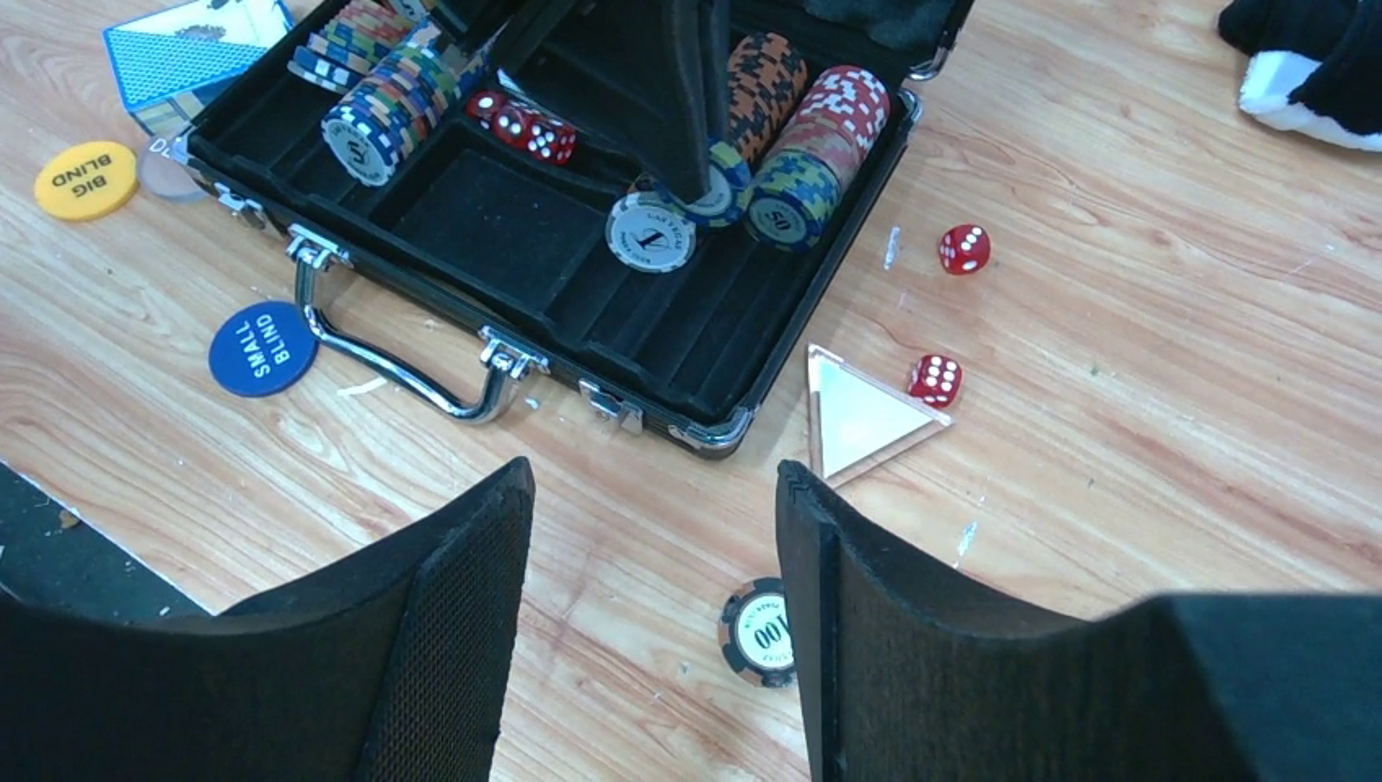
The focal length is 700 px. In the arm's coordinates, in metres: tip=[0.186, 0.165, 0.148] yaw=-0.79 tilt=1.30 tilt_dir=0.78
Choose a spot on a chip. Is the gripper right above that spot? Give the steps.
Chip: at (755, 636)
Going straight down, the gripper lands at: (664, 587)
Error right in the picture ≈ 0.035 m
Error up in the picture ≈ -0.019 m
Picture right, in the arm's axes = (cos(yaw), sin(yaw)) = (cos(-0.79), sin(-0.79)) = (0.704, -0.710)
Picture up, in the arm's axes = (-sin(yaw), cos(yaw)) = (0.710, 0.704)
Move = error right × picture right + error up × picture up = 0.035 × (0.704, -0.710) + (-0.019) × (0.710, 0.704) = (0.011, -0.038) m
Target = tip + move = (0.186, 0.165) + (0.011, -0.038) = (0.197, 0.127) m
Length of the move = √(0.011² + (-0.038)²) = 0.040 m
Lined up (within 0.02 m)? 0.040 ≥ 0.02, so no
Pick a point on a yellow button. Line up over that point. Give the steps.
Yellow button: at (88, 180)
Going straight down, the gripper lands at: (664, 587)
Error right in the picture ≈ -0.295 m
Error up in the picture ≈ 0.198 m
Picture right, in the arm's axes = (cos(yaw), sin(yaw)) = (cos(-0.79), sin(-0.79)) = (0.704, -0.710)
Picture up, in the arm's axes = (-sin(yaw), cos(yaw)) = (0.710, 0.704)
Move = error right × picture right + error up × picture up = -0.295 × (0.704, -0.710) + 0.198 × (0.710, 0.704) = (-0.067, 0.349) m
Target = tip + move = (0.186, 0.165) + (-0.067, 0.349) = (0.119, 0.514) m
Length of the move = √((-0.067)² + 0.349²) = 0.355 m
Lined up to begin with (within 0.02 m)? 0.355 ≥ 0.02, so no
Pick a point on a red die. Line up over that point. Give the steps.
Red die: at (937, 373)
Going straight down, the gripper lands at: (664, 587)
Error right in the picture ≈ 0.116 m
Error up in the picture ≈ 0.085 m
Picture right, in the arm's axes = (cos(yaw), sin(yaw)) = (cos(-0.79), sin(-0.79)) = (0.704, -0.710)
Picture up, in the arm's axes = (-sin(yaw), cos(yaw)) = (0.710, 0.704)
Move = error right × picture right + error up × picture up = 0.116 × (0.704, -0.710) + 0.085 × (0.710, 0.704) = (0.142, -0.023) m
Target = tip + move = (0.186, 0.165) + (0.142, -0.023) = (0.328, 0.142) m
Length of the move = √(0.142² + (-0.023)²) = 0.144 m
Lined up to begin with (within 0.02 m)? 0.144 ≥ 0.02, so no
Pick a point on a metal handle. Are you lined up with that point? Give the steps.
Metal handle: at (510, 362)
Going straight down, the gripper lands at: (664, 587)
Error right in the picture ≈ -0.062 m
Error up in the picture ≈ 0.082 m
Picture right, in the arm's axes = (cos(yaw), sin(yaw)) = (cos(-0.79), sin(-0.79)) = (0.704, -0.710)
Picture up, in the arm's axes = (-sin(yaw), cos(yaw)) = (0.710, 0.704)
Move = error right × picture right + error up × picture up = -0.062 × (0.704, -0.710) + 0.082 × (0.710, 0.704) = (0.015, 0.102) m
Target = tip + move = (0.186, 0.165) + (0.015, 0.102) = (0.201, 0.267) m
Length of the move = √(0.015² + 0.102²) = 0.103 m
Lined up (within 0.02 m)? 0.103 ≥ 0.02, so no
